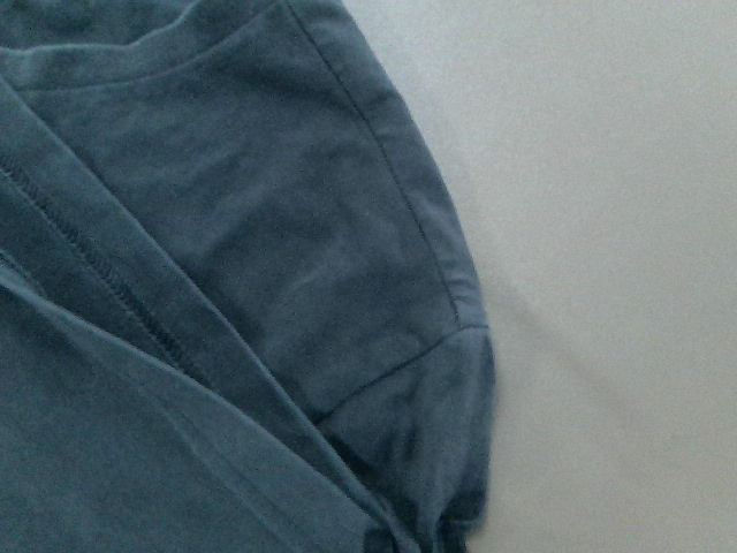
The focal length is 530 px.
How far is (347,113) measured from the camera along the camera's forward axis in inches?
6.92

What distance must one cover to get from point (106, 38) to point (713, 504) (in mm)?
242

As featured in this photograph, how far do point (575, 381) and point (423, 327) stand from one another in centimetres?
4.8

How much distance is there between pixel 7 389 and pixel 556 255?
17.5cm

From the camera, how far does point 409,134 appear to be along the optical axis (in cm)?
17.2

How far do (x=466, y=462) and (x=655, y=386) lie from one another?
60 millimetres

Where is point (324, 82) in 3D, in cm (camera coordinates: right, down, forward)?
(-1.5, -6.4, 17.7)

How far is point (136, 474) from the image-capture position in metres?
0.159

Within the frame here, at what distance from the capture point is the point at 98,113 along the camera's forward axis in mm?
182

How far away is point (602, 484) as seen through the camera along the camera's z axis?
0.152 m

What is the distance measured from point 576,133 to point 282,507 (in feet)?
0.482

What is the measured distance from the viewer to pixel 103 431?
0.162 metres

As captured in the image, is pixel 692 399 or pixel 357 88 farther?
pixel 357 88

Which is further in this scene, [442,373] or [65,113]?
[65,113]

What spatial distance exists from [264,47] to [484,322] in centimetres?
11.7

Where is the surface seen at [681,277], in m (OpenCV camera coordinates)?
(0.095, 0.001, 0.162)

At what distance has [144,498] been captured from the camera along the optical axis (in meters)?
0.158

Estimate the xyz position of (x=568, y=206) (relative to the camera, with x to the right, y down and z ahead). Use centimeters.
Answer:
(6.3, -2.1, 16.8)

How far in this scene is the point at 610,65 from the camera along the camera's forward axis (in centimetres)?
17.6

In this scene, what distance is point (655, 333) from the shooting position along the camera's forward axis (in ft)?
0.522

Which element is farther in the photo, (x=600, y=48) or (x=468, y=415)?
(x=600, y=48)
